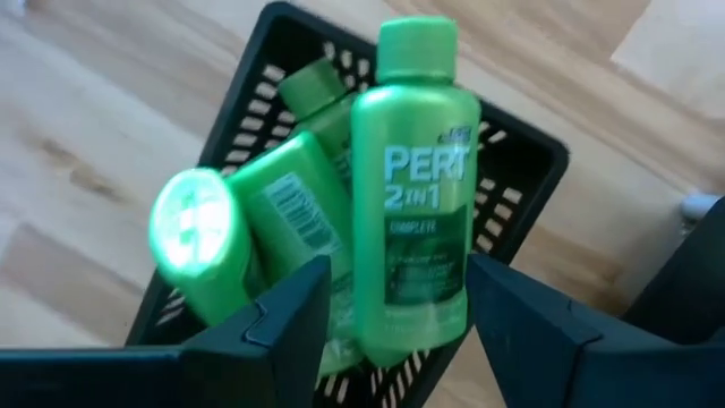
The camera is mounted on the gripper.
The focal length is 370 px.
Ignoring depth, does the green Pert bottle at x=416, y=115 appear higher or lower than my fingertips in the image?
higher
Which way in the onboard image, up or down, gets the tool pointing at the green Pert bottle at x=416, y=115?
up
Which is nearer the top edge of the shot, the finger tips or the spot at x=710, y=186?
the spot at x=710, y=186
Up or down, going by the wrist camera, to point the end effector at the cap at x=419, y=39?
up
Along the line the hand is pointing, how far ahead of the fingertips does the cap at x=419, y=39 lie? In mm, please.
7mm
